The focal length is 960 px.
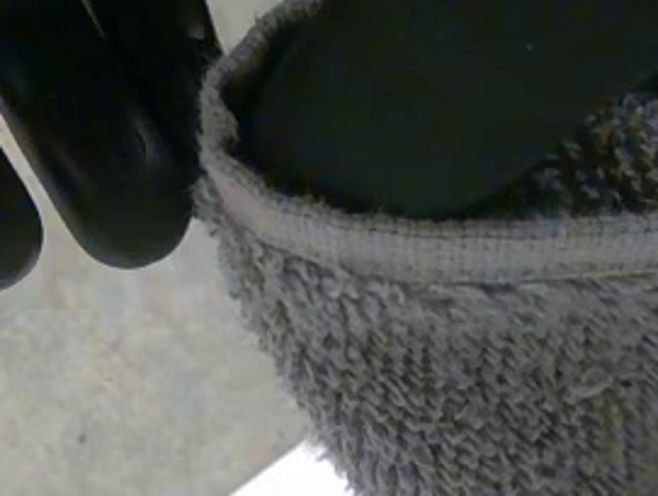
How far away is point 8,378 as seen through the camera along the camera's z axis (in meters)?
0.647

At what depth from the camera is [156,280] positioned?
68.0 centimetres

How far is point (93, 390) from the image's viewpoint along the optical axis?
66.7cm

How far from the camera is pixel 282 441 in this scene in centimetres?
71.5

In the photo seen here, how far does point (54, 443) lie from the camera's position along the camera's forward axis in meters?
0.659
